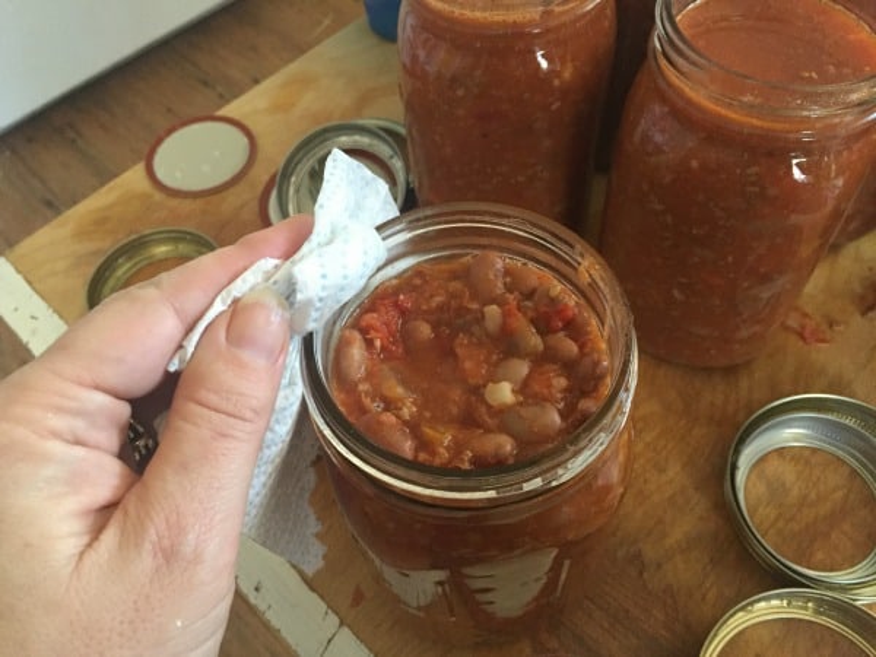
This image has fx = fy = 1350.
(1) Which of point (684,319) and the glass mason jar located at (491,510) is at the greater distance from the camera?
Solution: point (684,319)
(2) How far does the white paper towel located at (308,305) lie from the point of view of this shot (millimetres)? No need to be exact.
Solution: 354 millimetres
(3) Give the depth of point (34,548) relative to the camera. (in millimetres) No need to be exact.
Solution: 336 millimetres
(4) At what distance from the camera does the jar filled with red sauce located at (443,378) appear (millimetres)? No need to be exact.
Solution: 384 millimetres
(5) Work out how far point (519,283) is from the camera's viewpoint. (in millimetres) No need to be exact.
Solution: 400 millimetres
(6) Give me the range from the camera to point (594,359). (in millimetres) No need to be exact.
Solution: 378 millimetres
